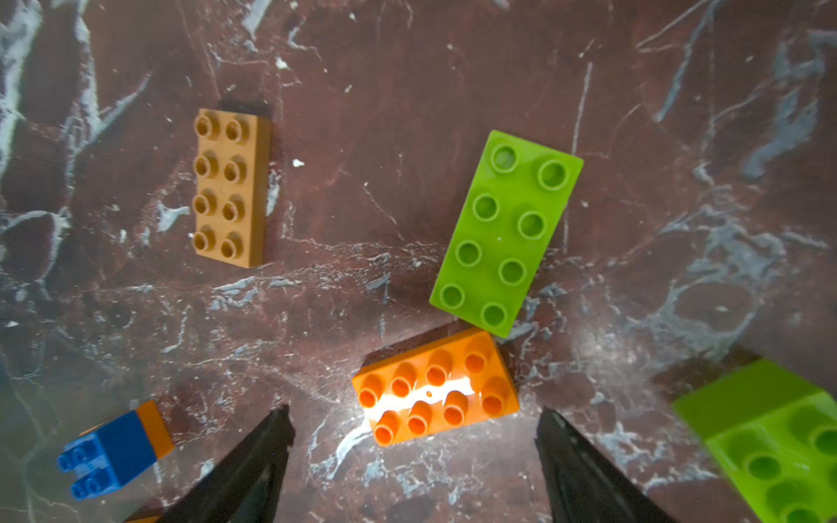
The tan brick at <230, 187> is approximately 3 centimetres in width.
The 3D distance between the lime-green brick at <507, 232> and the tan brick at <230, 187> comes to 12 centimetres.
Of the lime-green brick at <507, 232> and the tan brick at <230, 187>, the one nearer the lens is the lime-green brick.
